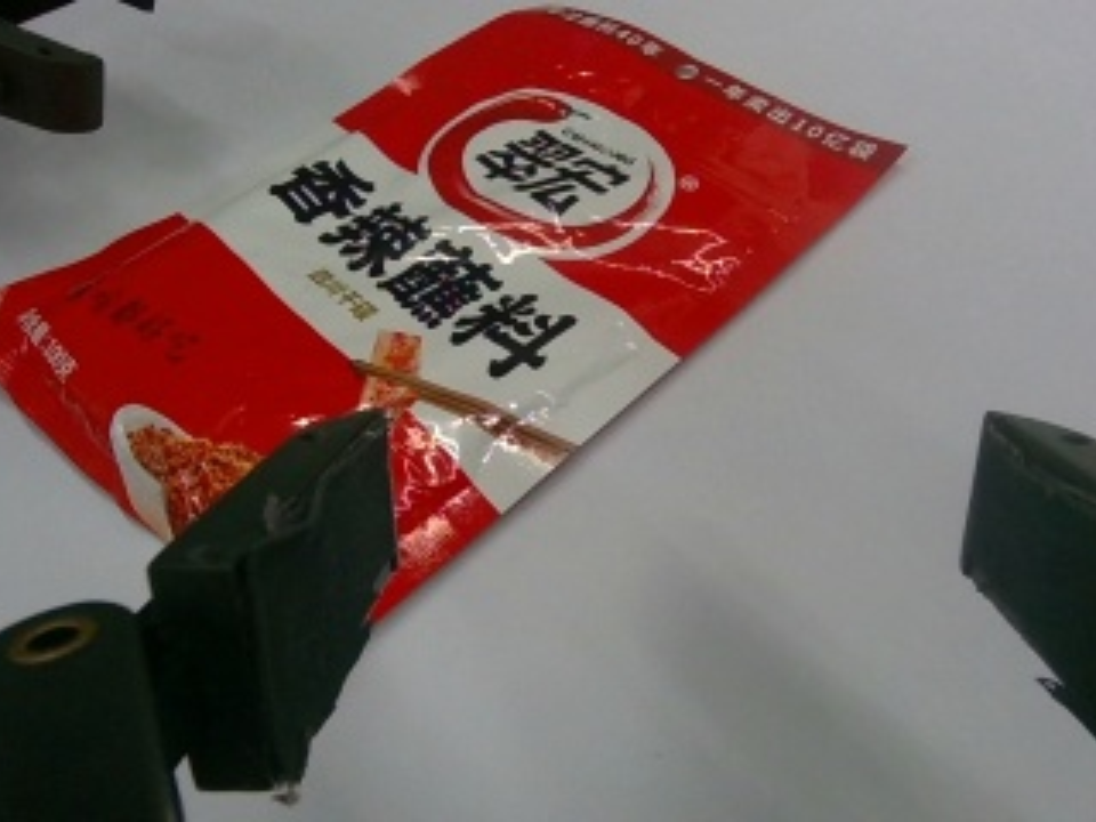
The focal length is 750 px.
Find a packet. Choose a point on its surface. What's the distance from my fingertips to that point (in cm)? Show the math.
Where the fingertips would meet: at (674, 453), depth ≈ 11.2 cm
Packet: at (539, 214), depth ≈ 21.2 cm
Forward = object depth − fingertip depth = 21.2 − 11.2 = 10.0 cm
Right of the fingertips ≈ -3.0 cm
Down from the fingertips ≈ -6.2 cm
Distance = √(forward² + right² + down²) = √(10.0² + (-3.0)² + (-6.2)²) = 12.1 cm
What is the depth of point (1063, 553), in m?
0.08
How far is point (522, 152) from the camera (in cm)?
23.1
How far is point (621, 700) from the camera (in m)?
0.15
